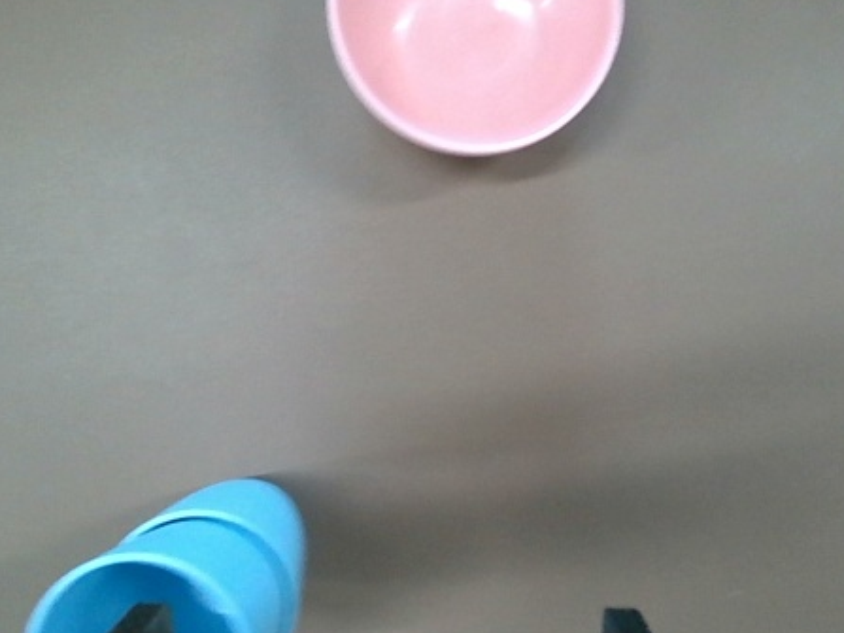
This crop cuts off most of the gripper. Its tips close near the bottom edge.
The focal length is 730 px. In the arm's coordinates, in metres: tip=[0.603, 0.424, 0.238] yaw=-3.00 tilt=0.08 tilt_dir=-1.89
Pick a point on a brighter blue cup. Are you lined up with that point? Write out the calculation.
Brighter blue cup: at (218, 556)
Where the gripper would land: (404, 449)
Error right in the picture ≈ -0.067 m
Error up in the picture ≈ -0.016 m
Picture right, in the arm's axes = (cos(yaw), sin(yaw)) = (cos(-3.00), sin(-3.00)) = (-0.990, -0.141)
Picture up, in the arm's axes = (-sin(yaw), cos(yaw)) = (0.141, -0.990)
Move = error right × picture right + error up × picture up = -0.067 × (-0.990, -0.141) + (-0.016) × (0.141, -0.990) = (0.064, 0.025) m
New position = tip + move = (0.603, 0.424) + (0.064, 0.025) = (0.667, 0.449) m
Length of the move = √(0.064² + 0.025²) = 0.069 m
Lined up (within 0.02 m)? 0.069 ≥ 0.02, so no
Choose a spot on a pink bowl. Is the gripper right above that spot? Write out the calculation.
Pink bowl: at (472, 12)
Where the gripper would land: (404, 449)
Error right in the picture ≈ 0.038 m
Error up in the picture ≈ 0.228 m
Picture right, in the arm's axes = (cos(yaw), sin(yaw)) = (cos(-3.00), sin(-3.00)) = (-0.990, -0.141)
Picture up, in the arm's axes = (-sin(yaw), cos(yaw)) = (0.141, -0.990)
Move = error right × picture right + error up × picture up = 0.038 × (-0.990, -0.141) + 0.228 × (0.141, -0.990) = (-0.005, -0.231) m
New position = tip + move = (0.603, 0.424) + (-0.005, -0.231) = (0.598, 0.193) m
Length of the move = √((-0.005)² + (-0.231)²) = 0.231 m
Lined up (within 0.02 m)? 0.231 ≥ 0.02, so no
